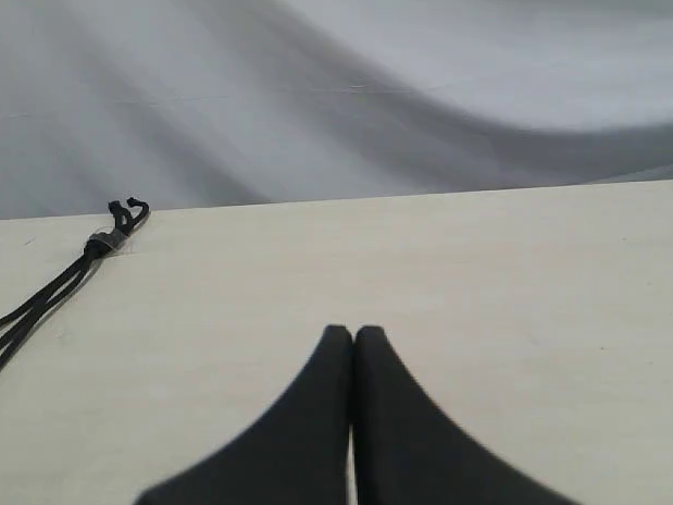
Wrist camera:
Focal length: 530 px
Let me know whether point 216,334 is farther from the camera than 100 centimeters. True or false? false
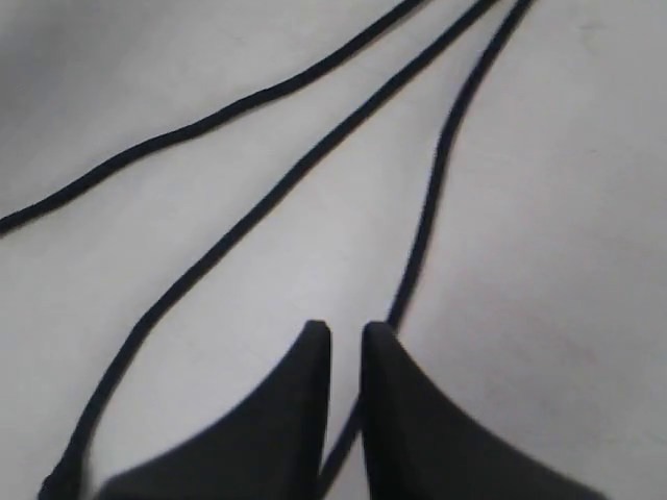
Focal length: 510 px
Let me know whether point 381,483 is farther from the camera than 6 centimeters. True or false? true
